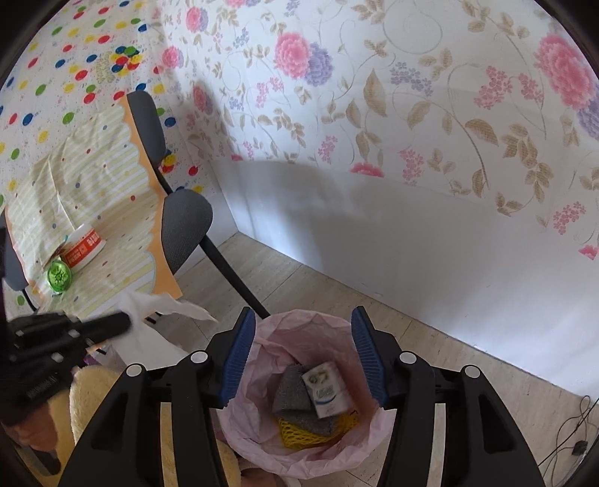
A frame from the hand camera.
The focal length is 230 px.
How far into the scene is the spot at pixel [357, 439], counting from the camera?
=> 24.8cm
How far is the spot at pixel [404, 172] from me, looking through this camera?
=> 37.5cm
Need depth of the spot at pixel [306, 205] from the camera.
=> 64.7cm
